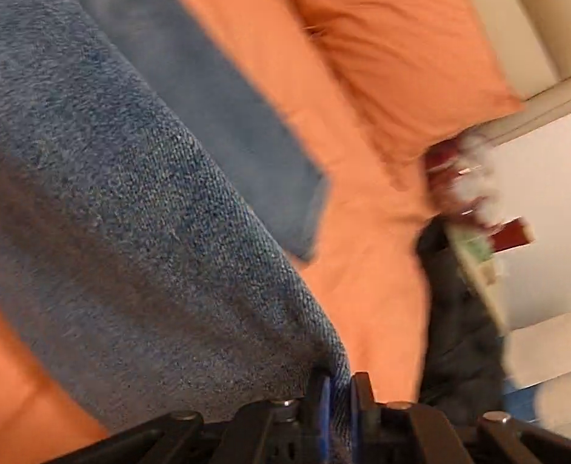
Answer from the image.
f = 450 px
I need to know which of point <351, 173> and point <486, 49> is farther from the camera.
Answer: It would be point <486, 49>.
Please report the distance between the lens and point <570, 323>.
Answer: Maybe 109.8 centimetres.
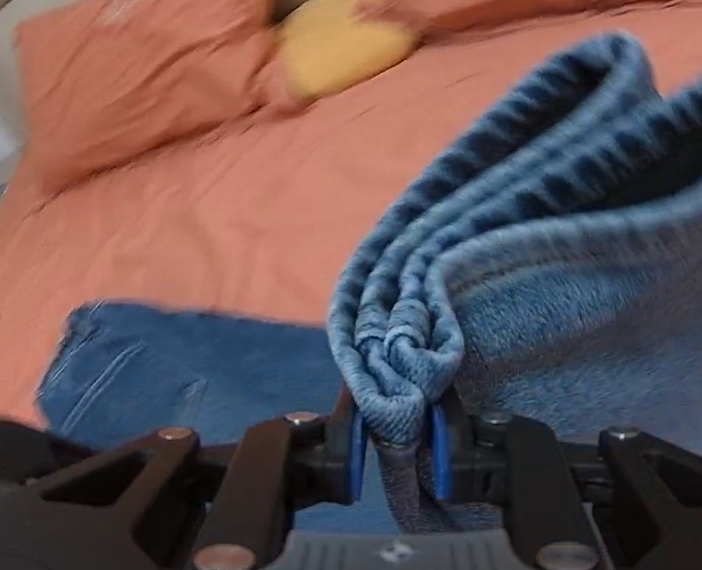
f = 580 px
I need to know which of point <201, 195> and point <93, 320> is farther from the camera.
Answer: It would be point <201, 195>.
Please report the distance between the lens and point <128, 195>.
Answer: Maybe 90.5 centimetres.
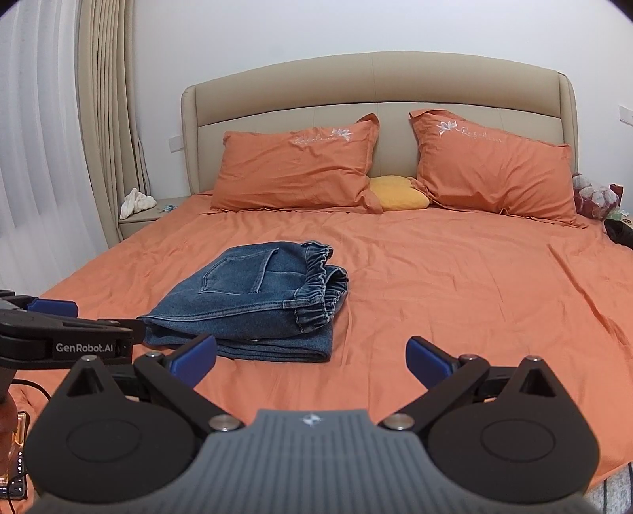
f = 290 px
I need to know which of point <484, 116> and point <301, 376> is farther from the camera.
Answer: It would be point <484, 116>.
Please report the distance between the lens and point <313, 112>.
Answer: Maybe 114.1 centimetres.
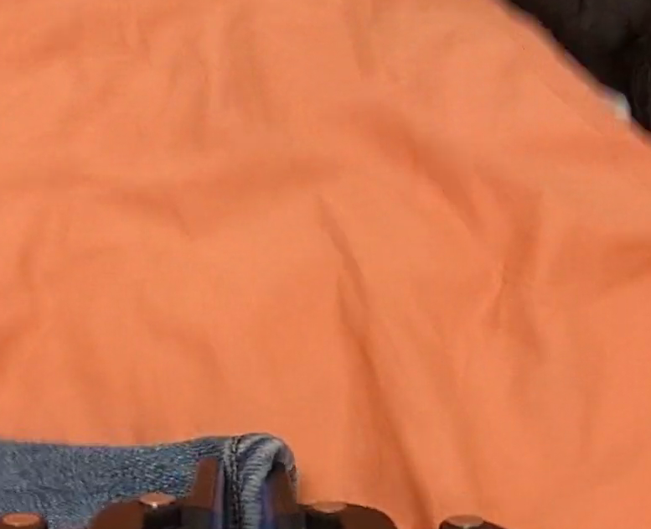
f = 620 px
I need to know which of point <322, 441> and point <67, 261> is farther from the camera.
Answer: It would be point <67, 261>.
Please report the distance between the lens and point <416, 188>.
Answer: Maybe 28.0 centimetres.
